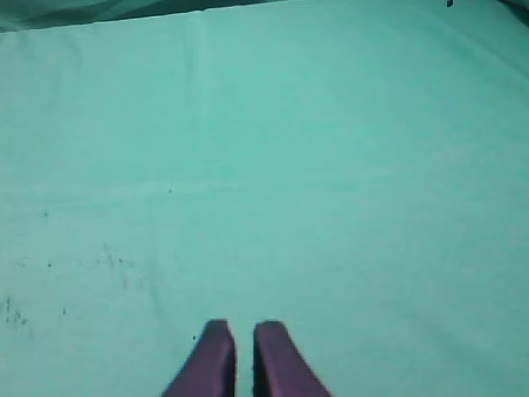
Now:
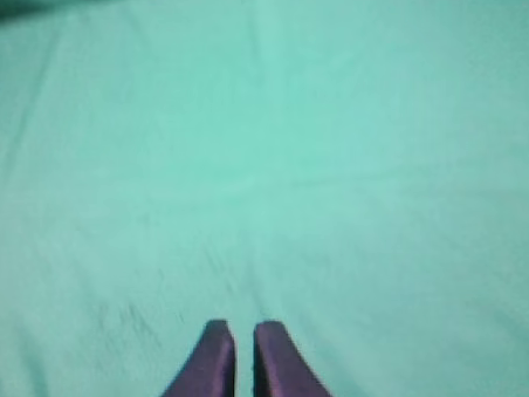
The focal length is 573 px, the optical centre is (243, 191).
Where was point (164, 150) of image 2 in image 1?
[79, 154]
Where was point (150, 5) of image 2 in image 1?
[91, 34]
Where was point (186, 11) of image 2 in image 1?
[127, 41]
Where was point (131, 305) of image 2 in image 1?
[9, 296]
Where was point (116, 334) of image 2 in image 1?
out of view
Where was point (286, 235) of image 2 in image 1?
[195, 236]
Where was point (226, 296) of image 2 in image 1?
[120, 291]
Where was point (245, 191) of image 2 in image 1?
[158, 194]
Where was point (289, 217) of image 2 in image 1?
[202, 219]
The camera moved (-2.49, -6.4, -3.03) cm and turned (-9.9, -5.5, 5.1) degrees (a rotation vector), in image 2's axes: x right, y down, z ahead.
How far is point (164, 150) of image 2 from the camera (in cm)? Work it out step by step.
Same point in image 1: (79, 154)
Lens distortion: small
Corrected for the turn = (79, 154) rotated by (9.9, 5.5, -5.1) degrees = (127, 67)
Parallax in y = 67 − 150 = -83 px
Pixels from centre = 67 − 191 = -124 px
Depth = (focal length × move down − pixels from centre × move ahead) / parallax = (573 × (-6.4) − (-124) × (-3.03)) / (-83) = (-3667.2 − 375.72) / (-83) = -4042.92 / (-83) = 48.7 cm
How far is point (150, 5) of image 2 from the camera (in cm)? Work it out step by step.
Same point in image 1: (91, 34)
Lens distortion: small
Corrected for the turn = (91, 34) rotated by (9.9, 5.5, -5.1) degrees = (123, -61)
Parallax in y = -61 − 5 = -66 px
Pixels from centre = -61 − 191 = -252 px
Depth = (focal length × move down − pixels from centre × move ahead) / parallax = (573 × (-6.4) − (-252) × (-3.03)) / (-66) = (-3667.2 − 763.56) / (-66) = -4430.76 / (-66) = 67.1 cm
